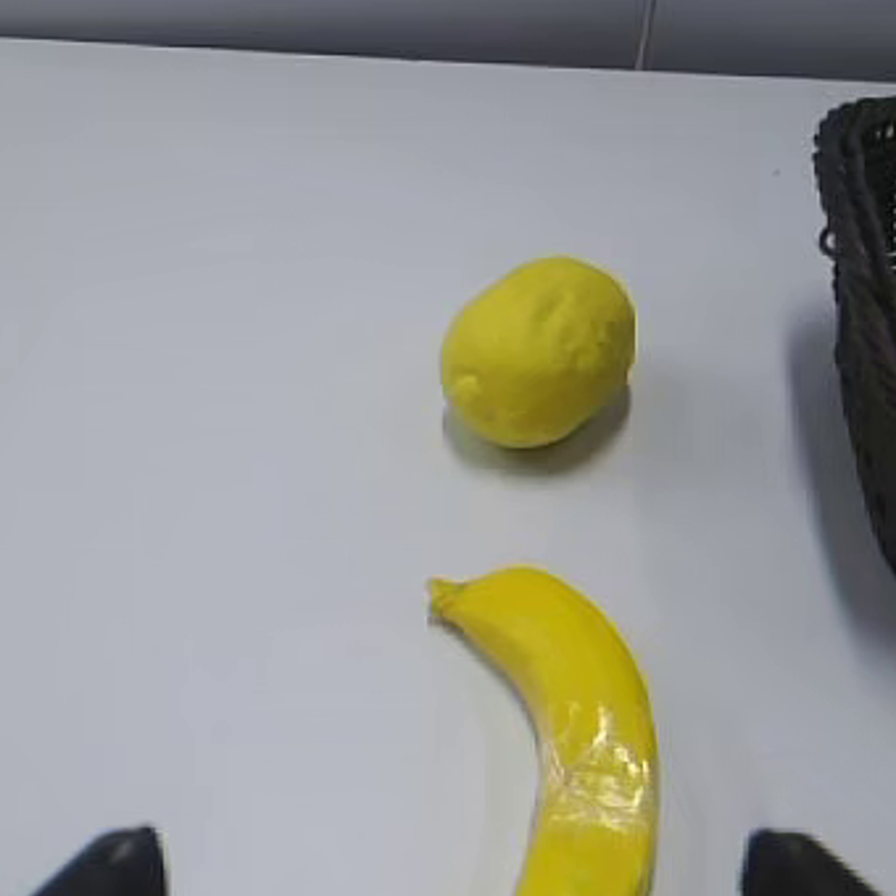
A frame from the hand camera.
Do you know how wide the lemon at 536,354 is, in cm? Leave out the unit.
7.4

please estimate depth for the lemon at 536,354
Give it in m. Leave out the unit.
0.439

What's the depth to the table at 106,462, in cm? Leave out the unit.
47.4

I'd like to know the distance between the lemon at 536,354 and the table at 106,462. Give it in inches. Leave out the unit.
6.4

